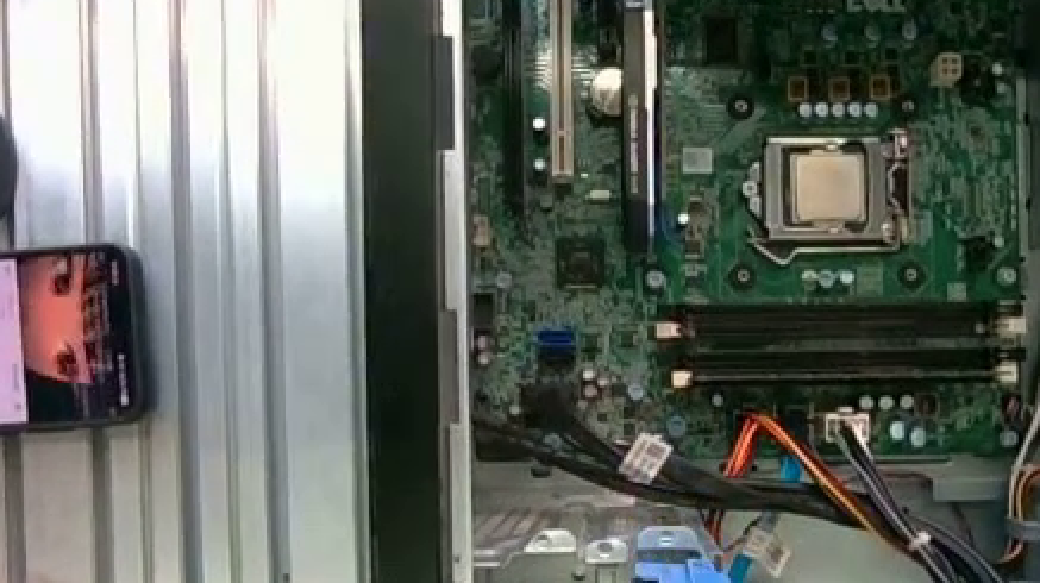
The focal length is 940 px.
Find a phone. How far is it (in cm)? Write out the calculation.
Position in the image: (20, 341)
Endpoints: (5, 252), (20, 432)
Span in pixels = sqrt((20 - 5)^2 + (432 - 252)^2) = 181 px
Actual span: about 7.9 cm
Depth = focal length * actual span / span in pixels = 940 * 7.9 / 181 = 41.0 cm
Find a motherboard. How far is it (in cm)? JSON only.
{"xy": [746, 198], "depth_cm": 41.5}
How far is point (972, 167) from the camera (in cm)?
41.9
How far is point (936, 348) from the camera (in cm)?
41.4
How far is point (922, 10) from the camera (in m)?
0.417
